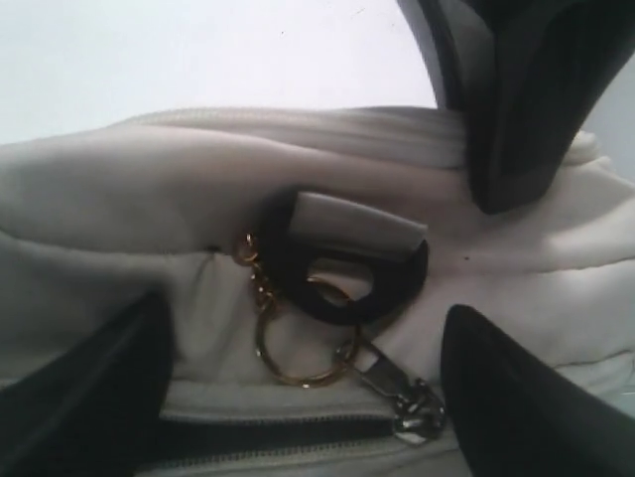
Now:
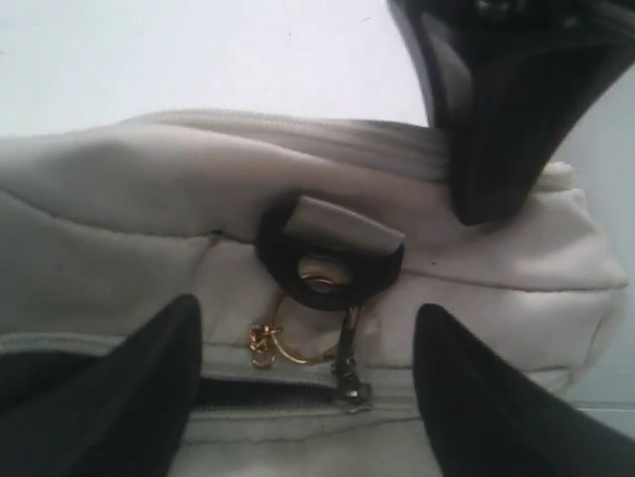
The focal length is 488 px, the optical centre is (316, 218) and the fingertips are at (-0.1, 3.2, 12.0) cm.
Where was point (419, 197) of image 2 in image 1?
[436, 186]
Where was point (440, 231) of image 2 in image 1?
[465, 221]
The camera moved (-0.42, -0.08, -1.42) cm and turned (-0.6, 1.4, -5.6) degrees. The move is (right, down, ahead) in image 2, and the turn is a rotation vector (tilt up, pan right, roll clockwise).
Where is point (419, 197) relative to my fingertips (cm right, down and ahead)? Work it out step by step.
Match in image 1: (436, 186)
Lens distortion: small
Corrected for the turn = (436, 186) rotated by (0.6, -1.4, 5.6) degrees = (426, 192)
Disparity in x = 426 - 419 = 7 px, too small to triangulate
Estimated depth ≈ 14.7 cm
Right of the camera = (x - centre x) * depth / focal length = (419 - 316) * 14.7 / 488 = 3.1 cm
Down from the camera = (y - centre y) * depth / focal length = (197 - 218) * 14.7 / 488 = -0.6 cm
Offset = (right, down, depth) - fingertips = (3.1, -0.6, 14.7) - (-0.1, 3.2, 12.0) = (3.2, -3.8, 2.7) cm
If I closed now, would that point be between the fingertips? no
